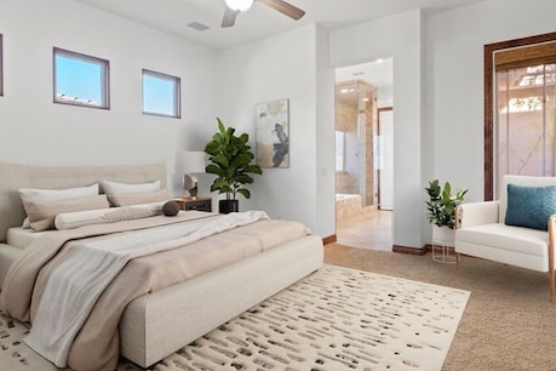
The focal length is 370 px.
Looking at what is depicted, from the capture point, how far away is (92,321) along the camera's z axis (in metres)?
2.09

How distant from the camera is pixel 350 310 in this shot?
287 cm

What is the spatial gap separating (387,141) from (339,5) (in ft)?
16.2

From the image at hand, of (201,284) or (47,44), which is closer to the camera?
(201,284)

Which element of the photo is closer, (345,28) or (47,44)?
(47,44)

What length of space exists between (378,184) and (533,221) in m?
5.57

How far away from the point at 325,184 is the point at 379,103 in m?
4.49

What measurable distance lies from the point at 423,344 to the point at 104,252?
209 cm

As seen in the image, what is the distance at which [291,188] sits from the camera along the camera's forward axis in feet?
17.6

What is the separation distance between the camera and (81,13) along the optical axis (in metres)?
4.28

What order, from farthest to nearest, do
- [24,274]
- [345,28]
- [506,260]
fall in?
[345,28], [506,260], [24,274]

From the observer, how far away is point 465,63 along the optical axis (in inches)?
177

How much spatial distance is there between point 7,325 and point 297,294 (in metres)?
2.13

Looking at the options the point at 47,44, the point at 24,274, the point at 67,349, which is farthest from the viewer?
the point at 47,44

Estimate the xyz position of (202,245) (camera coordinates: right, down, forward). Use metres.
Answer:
(-0.55, 0.43, 2.72)

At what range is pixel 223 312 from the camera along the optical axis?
8.44ft

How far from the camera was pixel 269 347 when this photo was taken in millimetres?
2337

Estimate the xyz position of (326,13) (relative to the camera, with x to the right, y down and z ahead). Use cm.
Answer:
(63, -223, 464)

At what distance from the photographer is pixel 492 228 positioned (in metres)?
3.55

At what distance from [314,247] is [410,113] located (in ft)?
7.32

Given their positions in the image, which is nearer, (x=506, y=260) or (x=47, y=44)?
(x=506, y=260)

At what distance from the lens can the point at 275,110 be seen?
5436mm

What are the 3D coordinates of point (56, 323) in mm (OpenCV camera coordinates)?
(-1325, 815, 2256)
